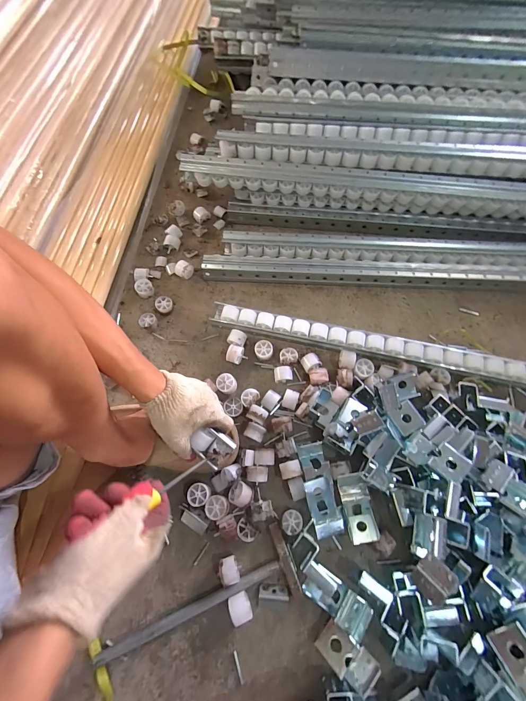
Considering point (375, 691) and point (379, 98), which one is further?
point (379, 98)

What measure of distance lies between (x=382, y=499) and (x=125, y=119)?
1.16 meters

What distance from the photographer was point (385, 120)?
2.058 feet

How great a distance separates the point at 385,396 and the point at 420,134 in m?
0.53

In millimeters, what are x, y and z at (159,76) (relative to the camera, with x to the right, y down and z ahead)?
(-325, -860, 948)

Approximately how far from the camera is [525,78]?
0.61 meters

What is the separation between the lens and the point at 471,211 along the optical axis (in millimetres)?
674

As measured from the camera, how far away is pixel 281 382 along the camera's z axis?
0.59 m

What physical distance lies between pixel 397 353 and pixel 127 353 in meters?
0.46

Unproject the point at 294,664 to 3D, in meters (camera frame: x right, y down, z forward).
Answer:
(0.045, 0.455, 0.437)

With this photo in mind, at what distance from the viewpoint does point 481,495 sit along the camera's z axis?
0.47m

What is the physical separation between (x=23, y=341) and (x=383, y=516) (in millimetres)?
550

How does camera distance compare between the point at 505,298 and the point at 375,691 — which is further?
the point at 505,298

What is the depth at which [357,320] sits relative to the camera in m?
0.64

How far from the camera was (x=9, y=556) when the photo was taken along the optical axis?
0.39m

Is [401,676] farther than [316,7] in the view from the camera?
No

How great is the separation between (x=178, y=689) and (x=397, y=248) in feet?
2.75

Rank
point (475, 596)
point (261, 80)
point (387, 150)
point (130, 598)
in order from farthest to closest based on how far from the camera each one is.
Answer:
point (261, 80) > point (387, 150) > point (130, 598) > point (475, 596)

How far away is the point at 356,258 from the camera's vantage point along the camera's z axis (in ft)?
2.17

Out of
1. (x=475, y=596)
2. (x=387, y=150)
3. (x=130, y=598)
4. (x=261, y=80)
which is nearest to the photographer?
(x=475, y=596)

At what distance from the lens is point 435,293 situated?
2.145 feet

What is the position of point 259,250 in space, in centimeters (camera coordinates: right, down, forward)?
(-0.8, -22.2, 67.1)

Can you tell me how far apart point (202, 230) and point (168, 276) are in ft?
0.47
